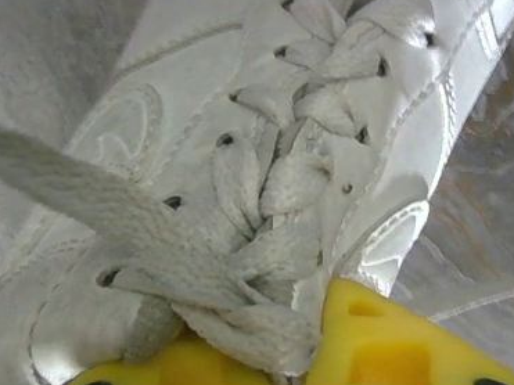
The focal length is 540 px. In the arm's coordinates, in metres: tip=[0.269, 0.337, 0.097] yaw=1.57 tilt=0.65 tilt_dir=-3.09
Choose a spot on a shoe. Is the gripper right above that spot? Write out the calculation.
Shoe: pixel (309, 57)
Spot straight below the gripper: (300, 279)
Offset right in the picture ≈ 0.005 m
Offset up in the picture ≈ 0.046 m
Picture right, in the arm's axes = (cos(yaw), sin(yaw)) = (cos(1.57), sin(1.57)) = (0.001, 1.000)
Picture up, in the arm's axes = (-sin(yaw), cos(yaw)) = (-1.000, 0.001)
Move = offset right * picture right + offset up * picture up = 0.005 * (0.001, 1.000) + 0.046 * (-1.000, 0.001) = (-0.046, 0.005) m
Goal = tip + move = (0.269, 0.337) + (-0.046, 0.005) = (0.223, 0.342) m
Length of the move = sqrt((-0.046)^2 + 0.005^2) = 0.046 m
Lined up (within 0.02 m)? 0.046 >= 0.02, so no
